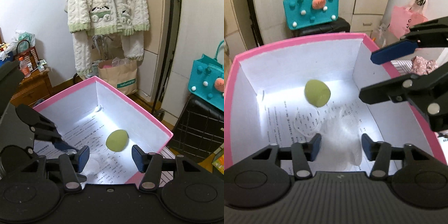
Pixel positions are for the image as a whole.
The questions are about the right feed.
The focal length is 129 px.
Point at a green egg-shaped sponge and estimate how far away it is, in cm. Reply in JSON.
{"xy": [317, 95], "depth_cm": 20.6}
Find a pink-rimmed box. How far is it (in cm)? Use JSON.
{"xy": [297, 40], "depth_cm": 15.5}
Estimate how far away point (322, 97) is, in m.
0.210
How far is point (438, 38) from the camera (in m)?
0.085
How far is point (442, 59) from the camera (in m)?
0.657
